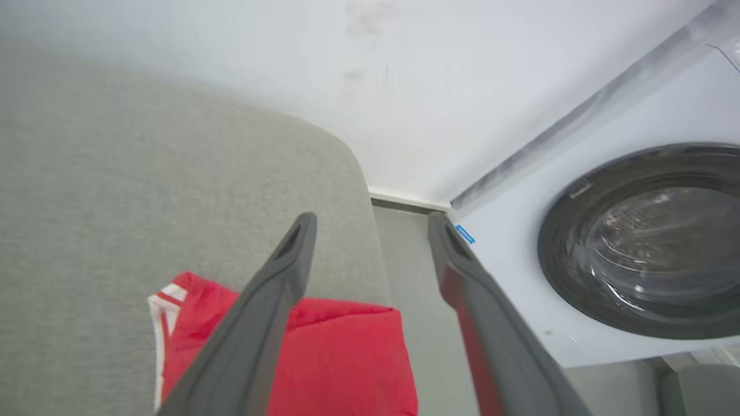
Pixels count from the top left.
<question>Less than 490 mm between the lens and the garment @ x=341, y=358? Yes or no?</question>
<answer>yes</answer>
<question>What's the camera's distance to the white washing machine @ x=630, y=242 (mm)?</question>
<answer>613 mm</answer>
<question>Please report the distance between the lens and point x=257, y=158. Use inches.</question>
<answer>11.6 in</answer>
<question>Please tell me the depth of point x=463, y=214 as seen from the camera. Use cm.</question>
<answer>78.6 cm</answer>
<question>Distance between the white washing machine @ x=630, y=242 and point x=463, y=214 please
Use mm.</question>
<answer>372 mm</answer>
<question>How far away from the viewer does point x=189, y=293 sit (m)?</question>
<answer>0.176 m</answer>
